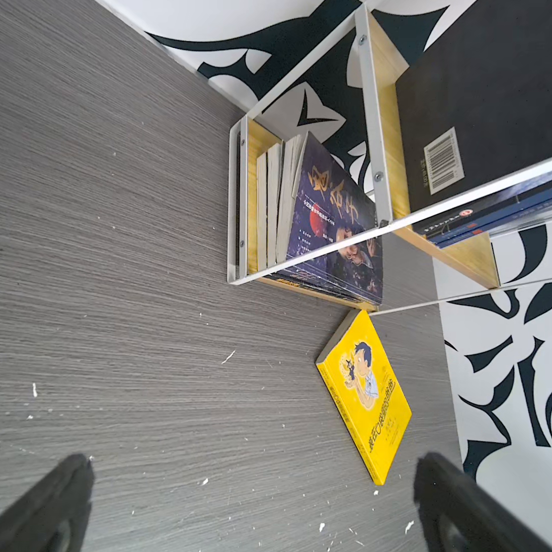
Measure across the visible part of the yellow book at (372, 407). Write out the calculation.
True size ~ 21.8 cm
Edge pixels: (337, 329), (394, 456)
Size in the image = sqrt((394 - 337)**2 + (456 - 329)**2) = 139 px
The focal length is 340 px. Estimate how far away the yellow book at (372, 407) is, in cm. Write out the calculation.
Depth = focal length * true size / size in the image = 340 * 21.8 / 139 = 53.3 cm
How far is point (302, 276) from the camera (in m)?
0.394
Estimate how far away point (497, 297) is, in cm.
83.4
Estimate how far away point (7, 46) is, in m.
0.291
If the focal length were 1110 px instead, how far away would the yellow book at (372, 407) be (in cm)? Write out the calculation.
Depth = focal length * true size / size in the image = 1110 * 21.8 / 139 = 174.1 cm
